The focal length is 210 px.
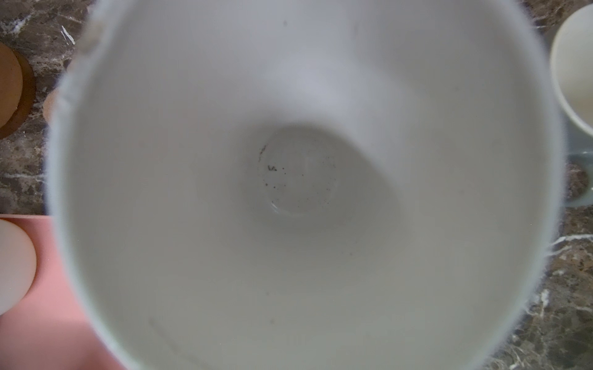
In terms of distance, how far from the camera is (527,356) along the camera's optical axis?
21.5 centimetres

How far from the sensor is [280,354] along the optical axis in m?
0.06

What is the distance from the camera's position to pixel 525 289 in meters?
0.05

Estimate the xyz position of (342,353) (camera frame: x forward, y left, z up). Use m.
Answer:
(0.052, -0.012, -0.040)

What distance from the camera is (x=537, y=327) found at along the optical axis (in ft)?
0.71

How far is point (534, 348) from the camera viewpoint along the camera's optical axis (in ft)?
0.71

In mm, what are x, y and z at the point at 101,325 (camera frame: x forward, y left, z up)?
(40, 38, -26)

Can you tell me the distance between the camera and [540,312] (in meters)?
0.22

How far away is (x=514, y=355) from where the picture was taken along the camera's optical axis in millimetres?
215

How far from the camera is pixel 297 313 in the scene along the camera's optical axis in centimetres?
6.2

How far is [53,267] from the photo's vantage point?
0.22 m
